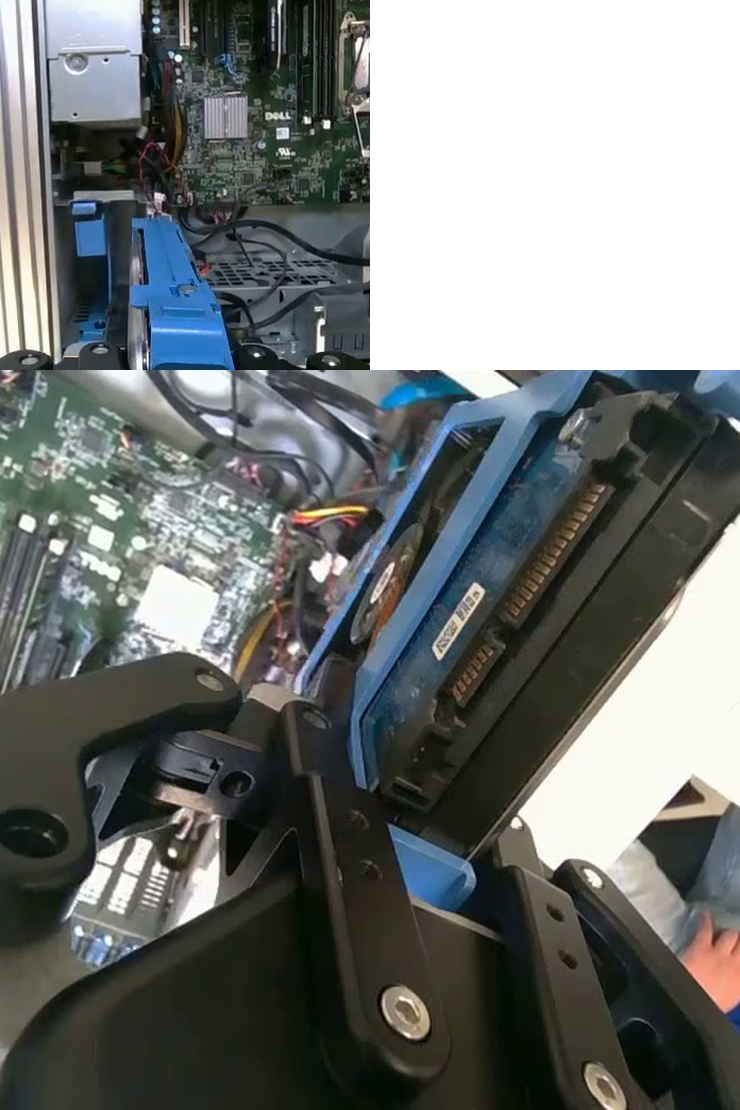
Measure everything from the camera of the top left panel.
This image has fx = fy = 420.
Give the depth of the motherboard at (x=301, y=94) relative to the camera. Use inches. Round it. around 18 inches
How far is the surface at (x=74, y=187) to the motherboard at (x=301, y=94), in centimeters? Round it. around 26 centimeters
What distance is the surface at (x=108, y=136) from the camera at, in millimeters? around 426 millimeters
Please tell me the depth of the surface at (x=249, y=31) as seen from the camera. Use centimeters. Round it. around 45 centimeters
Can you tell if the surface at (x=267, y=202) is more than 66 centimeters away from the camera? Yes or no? no
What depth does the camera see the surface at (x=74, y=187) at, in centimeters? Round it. around 32 centimeters
